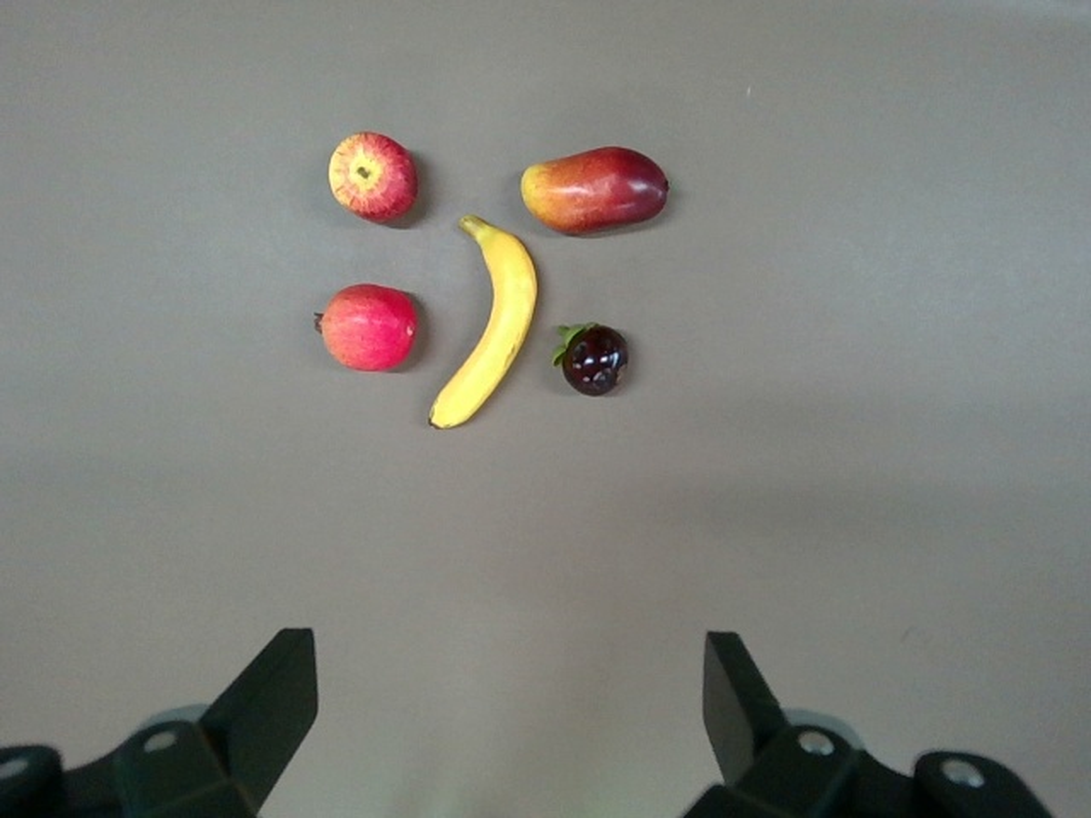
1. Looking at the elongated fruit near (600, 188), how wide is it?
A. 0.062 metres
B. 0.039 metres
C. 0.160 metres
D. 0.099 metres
A.
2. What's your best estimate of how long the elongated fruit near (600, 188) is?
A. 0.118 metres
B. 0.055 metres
A.
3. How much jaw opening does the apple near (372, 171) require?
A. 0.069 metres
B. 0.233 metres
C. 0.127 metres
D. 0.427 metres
A.
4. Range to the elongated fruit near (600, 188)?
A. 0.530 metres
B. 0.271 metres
A.
